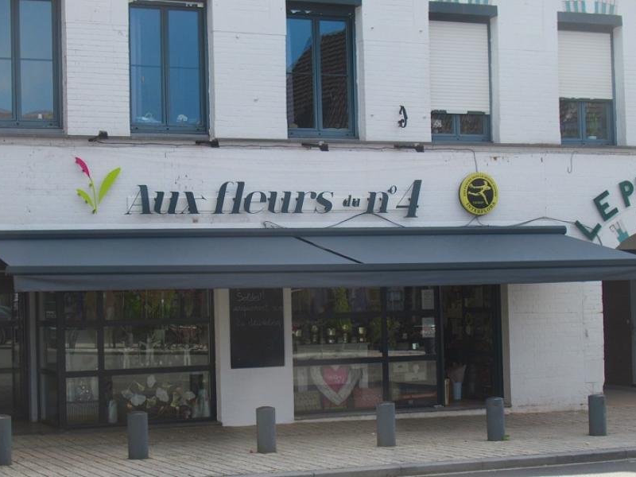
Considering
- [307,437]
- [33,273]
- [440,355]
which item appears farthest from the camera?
[440,355]

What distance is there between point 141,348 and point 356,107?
189 inches

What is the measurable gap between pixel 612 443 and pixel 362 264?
12.5 ft

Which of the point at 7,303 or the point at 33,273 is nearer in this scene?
the point at 33,273

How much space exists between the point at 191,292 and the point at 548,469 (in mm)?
5868

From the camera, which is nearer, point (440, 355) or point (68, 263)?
point (68, 263)

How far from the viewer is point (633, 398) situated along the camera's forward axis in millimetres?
17419

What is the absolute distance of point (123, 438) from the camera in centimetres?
1339

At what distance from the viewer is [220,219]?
14.3 meters

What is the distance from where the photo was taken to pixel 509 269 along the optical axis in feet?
43.3

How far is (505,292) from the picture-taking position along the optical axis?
15.9 meters

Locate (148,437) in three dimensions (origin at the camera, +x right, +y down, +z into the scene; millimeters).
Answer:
(-2075, 2435, 12373)

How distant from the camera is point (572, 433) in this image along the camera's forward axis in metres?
13.5

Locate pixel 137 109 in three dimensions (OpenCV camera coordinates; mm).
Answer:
(-2565, -1832, 14352)

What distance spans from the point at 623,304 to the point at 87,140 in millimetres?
10860

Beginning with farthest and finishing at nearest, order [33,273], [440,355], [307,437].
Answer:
[440,355]
[307,437]
[33,273]

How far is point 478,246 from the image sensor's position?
47.2 feet

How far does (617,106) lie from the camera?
1663cm

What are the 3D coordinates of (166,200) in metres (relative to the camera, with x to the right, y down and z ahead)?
(-2.10, -0.52, 14.01)

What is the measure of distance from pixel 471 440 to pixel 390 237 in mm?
3234

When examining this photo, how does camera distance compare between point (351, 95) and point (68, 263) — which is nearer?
point (68, 263)

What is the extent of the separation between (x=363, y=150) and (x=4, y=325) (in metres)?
6.09

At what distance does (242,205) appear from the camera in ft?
47.2
